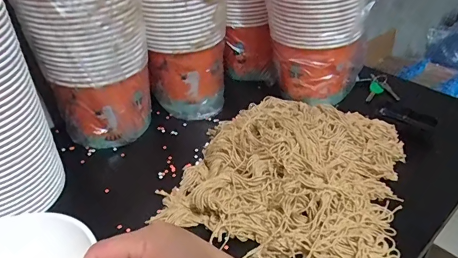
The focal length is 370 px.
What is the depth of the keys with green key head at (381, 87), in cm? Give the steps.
Endpoints: (369, 97), (399, 97)
Physical size: about 6.2 cm
Size in the image = 399 - 369 = 30 px
Depth = focal length * physical size / size in the image = 370 * 6.2 / 30 = 76.5 cm
